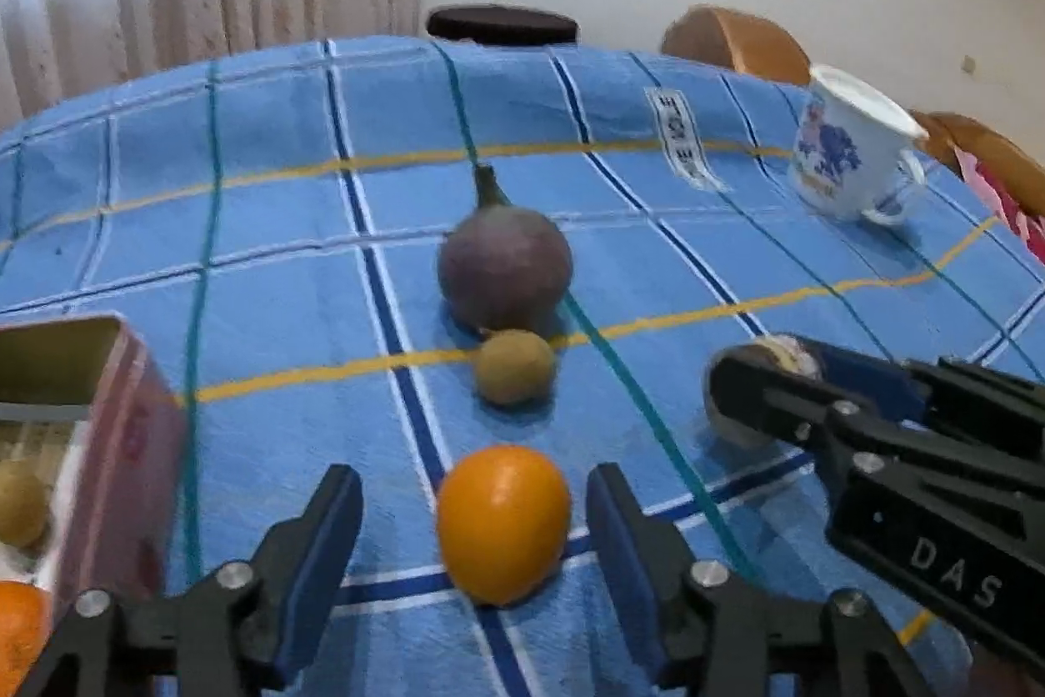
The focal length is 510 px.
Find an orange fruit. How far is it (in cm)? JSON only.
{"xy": [504, 504], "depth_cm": 11.2}
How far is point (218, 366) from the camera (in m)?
0.172
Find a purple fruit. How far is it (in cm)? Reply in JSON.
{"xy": [504, 268], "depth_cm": 16.7}
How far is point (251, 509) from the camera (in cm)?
13.4
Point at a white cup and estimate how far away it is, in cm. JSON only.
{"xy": [852, 143], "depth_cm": 25.8}
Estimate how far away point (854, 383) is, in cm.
12.7
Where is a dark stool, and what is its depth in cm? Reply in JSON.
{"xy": [499, 27], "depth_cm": 161.3}
